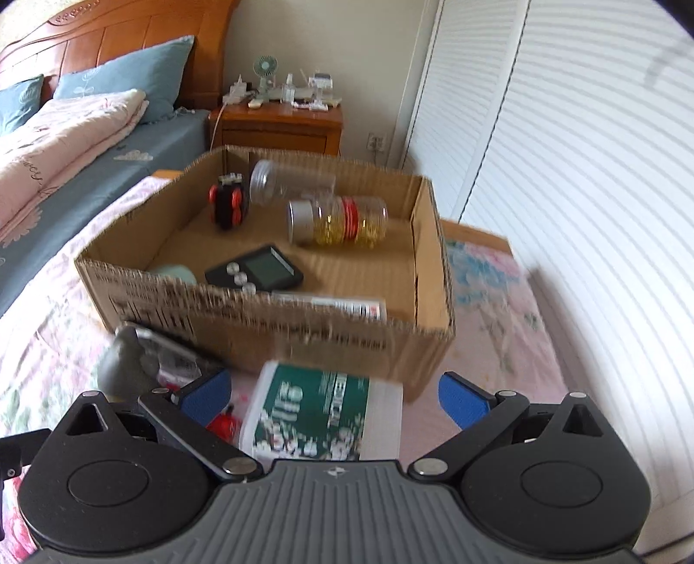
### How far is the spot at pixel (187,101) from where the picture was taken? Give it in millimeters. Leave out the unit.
1008

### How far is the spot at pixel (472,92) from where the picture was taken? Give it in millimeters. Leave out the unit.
708

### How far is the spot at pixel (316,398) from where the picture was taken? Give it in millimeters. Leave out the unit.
170

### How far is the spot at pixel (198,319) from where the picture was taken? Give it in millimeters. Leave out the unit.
182

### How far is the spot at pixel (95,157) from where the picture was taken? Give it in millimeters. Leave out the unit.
654

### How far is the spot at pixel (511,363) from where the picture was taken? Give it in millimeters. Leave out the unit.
253

